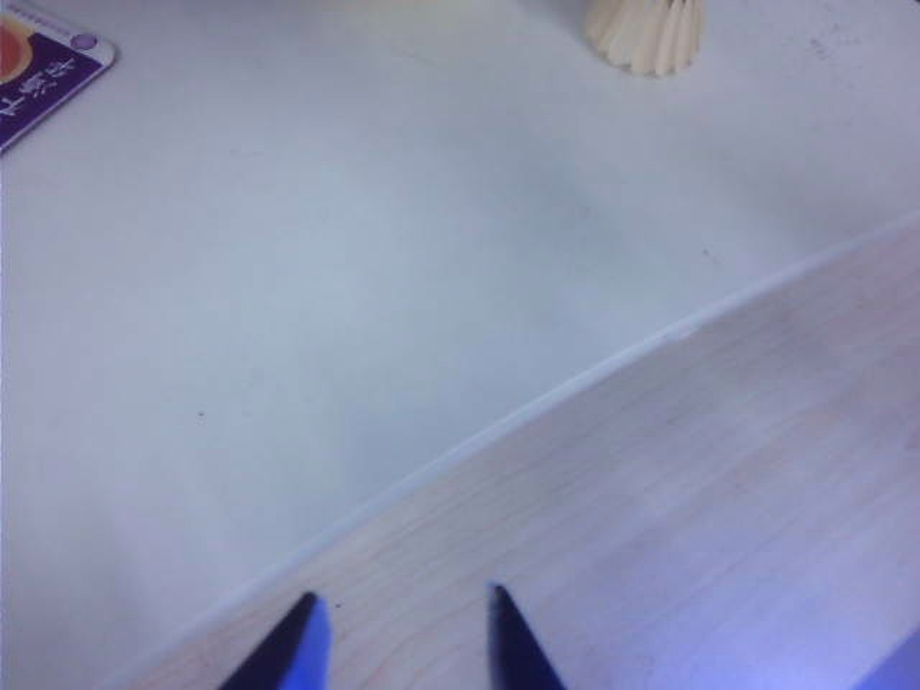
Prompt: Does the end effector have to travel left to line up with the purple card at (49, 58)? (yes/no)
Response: yes

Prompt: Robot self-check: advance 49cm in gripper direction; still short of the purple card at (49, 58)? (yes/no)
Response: no

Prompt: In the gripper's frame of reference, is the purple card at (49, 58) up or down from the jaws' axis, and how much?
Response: Shift 5.2cm up to line up.

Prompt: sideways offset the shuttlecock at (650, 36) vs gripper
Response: My estimate is 9.4cm right.

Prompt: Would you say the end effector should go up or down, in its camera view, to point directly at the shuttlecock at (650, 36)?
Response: Move the hand up.

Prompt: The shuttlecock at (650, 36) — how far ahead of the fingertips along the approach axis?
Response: Around 29.2cm forward.

